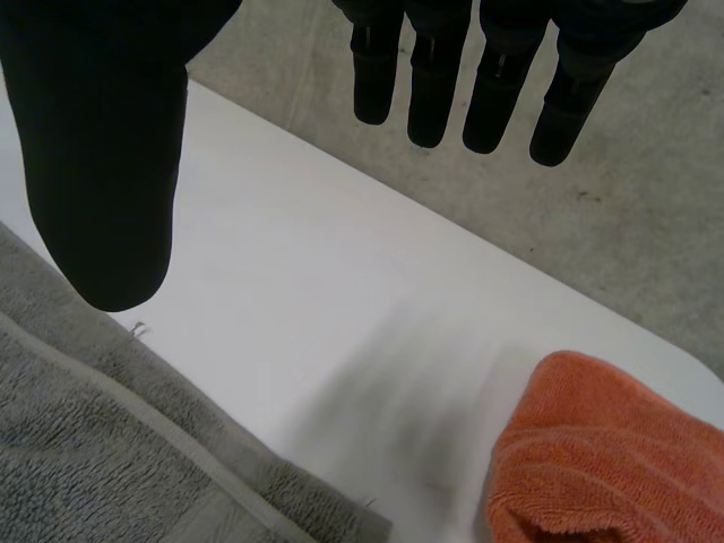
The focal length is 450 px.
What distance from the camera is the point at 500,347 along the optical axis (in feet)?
1.291

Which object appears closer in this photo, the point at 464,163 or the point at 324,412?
the point at 324,412

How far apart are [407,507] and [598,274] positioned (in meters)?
0.425

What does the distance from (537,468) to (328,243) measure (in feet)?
0.917

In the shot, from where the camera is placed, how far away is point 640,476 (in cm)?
22.2

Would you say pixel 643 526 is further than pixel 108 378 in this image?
No

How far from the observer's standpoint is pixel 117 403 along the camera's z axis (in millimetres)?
233

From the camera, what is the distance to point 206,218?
0.400 meters

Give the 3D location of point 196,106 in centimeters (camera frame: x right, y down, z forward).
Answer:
(-22.8, -22.7, 62.4)

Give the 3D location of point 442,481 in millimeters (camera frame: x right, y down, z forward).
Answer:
(50, 125, 260)

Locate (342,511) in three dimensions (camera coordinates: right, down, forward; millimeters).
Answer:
(-8, 124, 226)

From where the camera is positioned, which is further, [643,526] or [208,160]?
[208,160]

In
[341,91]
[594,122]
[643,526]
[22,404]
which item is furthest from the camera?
[341,91]

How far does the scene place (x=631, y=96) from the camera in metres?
0.467

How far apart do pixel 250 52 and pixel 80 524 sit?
0.645m

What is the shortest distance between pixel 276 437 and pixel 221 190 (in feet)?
0.927

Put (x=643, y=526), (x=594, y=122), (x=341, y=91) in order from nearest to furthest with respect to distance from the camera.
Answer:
(x=643, y=526) < (x=594, y=122) < (x=341, y=91)

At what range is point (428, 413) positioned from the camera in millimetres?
300

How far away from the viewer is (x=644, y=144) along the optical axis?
477 mm

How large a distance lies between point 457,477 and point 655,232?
0.400 meters

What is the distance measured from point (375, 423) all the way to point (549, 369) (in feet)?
0.477

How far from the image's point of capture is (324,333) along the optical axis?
0.329m

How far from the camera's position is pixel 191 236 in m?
0.370
